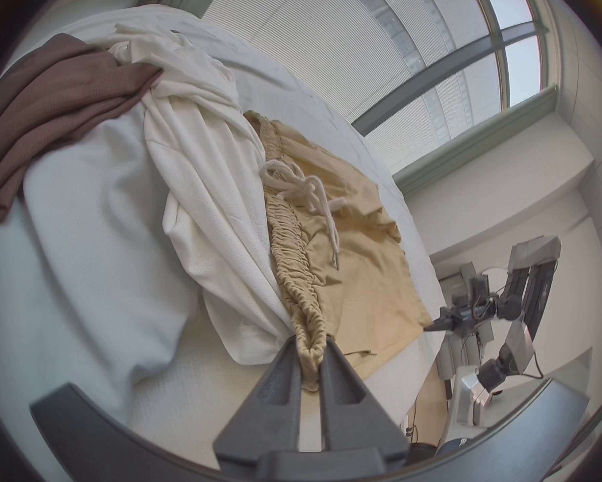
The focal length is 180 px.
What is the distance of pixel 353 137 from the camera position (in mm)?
781

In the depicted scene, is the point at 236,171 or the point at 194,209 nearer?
the point at 194,209

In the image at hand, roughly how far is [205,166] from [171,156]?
0.082ft

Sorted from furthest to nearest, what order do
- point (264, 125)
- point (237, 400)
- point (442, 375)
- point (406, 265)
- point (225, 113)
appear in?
point (442, 375) > point (406, 265) > point (264, 125) > point (225, 113) > point (237, 400)

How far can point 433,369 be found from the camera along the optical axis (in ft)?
4.770

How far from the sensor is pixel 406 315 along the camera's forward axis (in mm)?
320

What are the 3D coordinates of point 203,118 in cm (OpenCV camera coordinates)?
(-8.6, -10.9, 12.5)

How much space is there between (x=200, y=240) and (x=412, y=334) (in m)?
0.406

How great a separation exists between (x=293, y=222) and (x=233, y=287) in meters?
0.083

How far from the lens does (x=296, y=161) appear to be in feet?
0.809

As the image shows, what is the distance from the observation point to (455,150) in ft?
4.174

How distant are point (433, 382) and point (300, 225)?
250.7 centimetres

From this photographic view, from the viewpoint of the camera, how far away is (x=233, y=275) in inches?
4.27

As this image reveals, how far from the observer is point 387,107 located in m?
1.064

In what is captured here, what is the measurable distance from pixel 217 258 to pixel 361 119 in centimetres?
159.5

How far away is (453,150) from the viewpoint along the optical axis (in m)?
1.283

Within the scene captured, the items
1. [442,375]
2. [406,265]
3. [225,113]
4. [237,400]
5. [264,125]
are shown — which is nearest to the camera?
[237,400]

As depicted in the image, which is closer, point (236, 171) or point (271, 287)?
point (271, 287)

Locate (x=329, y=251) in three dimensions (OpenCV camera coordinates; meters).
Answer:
(0.031, 0.012, 0.188)

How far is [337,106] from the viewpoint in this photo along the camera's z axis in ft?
3.650

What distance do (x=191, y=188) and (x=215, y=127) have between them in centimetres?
7.1

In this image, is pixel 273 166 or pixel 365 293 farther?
pixel 365 293

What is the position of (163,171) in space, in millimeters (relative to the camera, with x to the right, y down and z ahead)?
(-91, -46, 94)
